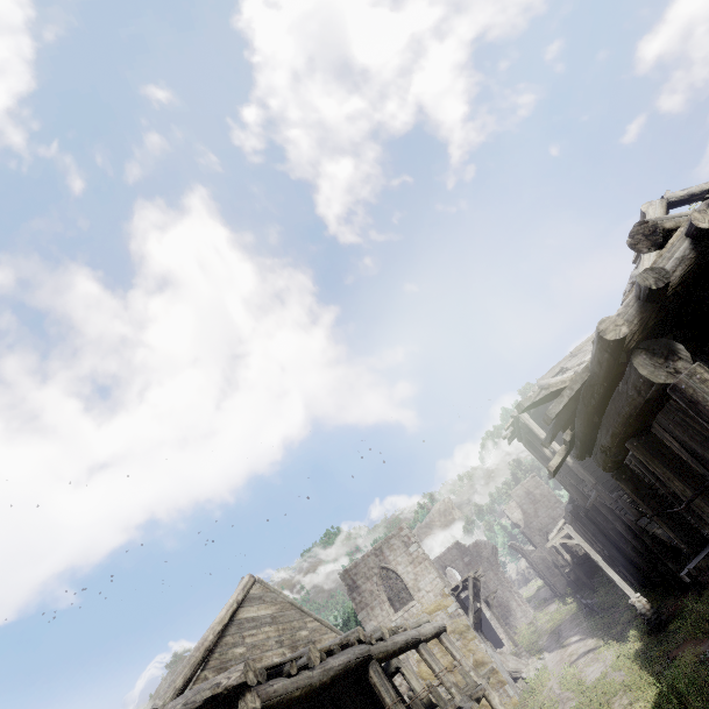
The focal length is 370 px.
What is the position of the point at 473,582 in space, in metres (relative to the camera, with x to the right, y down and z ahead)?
(8.12, 15.61, 25.07)

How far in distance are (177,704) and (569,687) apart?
1700 centimetres

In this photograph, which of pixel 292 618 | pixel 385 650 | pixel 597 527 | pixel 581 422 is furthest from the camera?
pixel 597 527

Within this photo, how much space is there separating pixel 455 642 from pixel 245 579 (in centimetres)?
1705

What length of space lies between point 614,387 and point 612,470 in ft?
8.29

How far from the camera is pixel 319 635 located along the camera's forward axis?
13359 millimetres

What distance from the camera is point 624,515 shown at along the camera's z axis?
16748 millimetres

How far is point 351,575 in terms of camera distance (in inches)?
1050

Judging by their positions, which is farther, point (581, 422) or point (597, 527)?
point (597, 527)

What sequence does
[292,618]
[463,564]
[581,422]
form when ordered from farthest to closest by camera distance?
[463,564] > [292,618] > [581,422]

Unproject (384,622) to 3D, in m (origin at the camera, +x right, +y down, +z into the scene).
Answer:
(2.03, 17.80, 24.35)

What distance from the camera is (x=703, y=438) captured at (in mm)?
8173

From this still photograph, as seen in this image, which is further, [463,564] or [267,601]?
[463,564]

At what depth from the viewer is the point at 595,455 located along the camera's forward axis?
7.55 m

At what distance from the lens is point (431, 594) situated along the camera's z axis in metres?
24.3

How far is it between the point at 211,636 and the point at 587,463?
2089cm

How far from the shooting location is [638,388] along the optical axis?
4.51 meters

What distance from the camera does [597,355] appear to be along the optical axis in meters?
4.54

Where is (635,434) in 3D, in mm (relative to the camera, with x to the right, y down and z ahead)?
(4273, 1234, 5622)

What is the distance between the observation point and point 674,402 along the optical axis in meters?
7.91

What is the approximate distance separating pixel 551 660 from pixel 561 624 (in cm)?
870

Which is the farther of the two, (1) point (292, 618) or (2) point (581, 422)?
(1) point (292, 618)

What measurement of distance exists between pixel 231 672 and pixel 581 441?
27.8 ft
